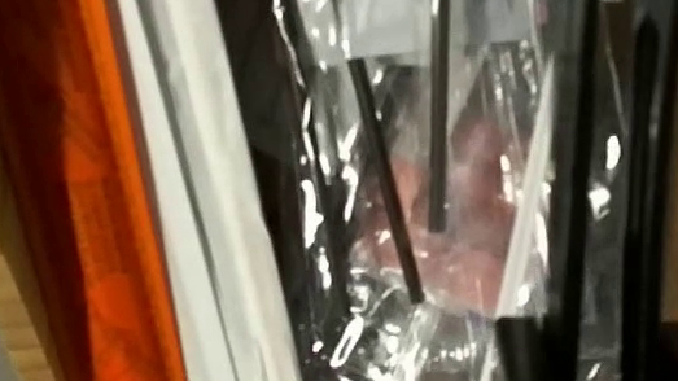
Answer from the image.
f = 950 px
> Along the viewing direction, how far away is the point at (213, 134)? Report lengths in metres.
0.214m
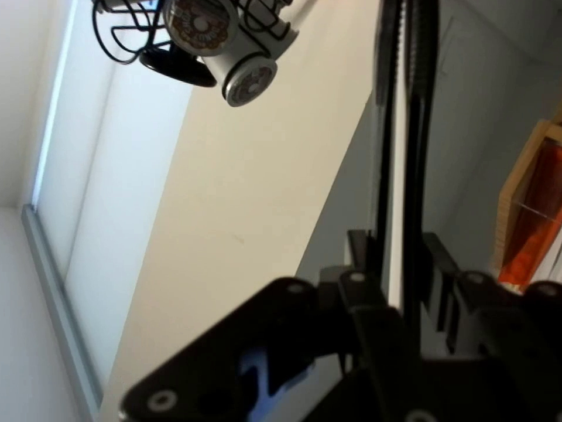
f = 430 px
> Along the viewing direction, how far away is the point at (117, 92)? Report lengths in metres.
1.812m
